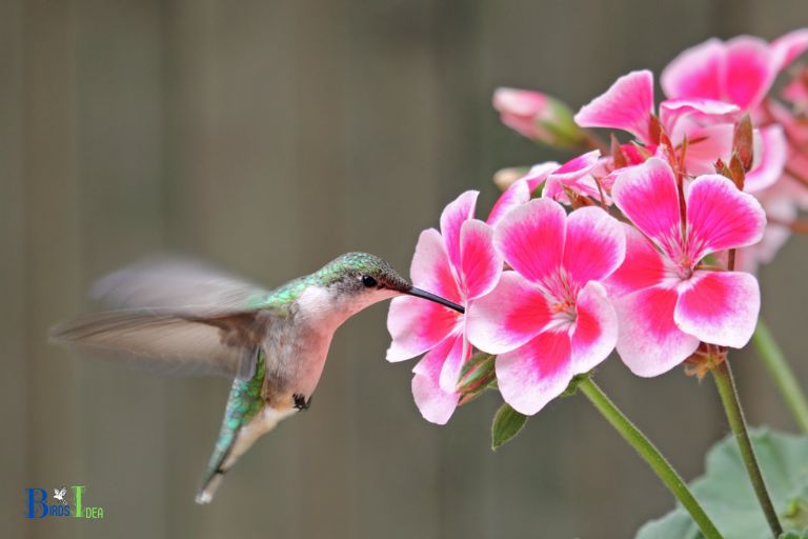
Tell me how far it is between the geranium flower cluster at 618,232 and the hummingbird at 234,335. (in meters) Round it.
My estimate is 0.12 meters.
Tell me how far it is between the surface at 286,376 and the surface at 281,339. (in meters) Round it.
My estimate is 0.01 meters.
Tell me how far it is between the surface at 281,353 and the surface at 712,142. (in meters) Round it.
My estimate is 0.11 meters.
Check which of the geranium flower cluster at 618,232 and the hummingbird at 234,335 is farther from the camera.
The hummingbird is farther.
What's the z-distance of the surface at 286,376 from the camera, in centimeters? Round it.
37 centimeters.
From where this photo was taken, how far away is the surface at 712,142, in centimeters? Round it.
33 centimeters from the camera.
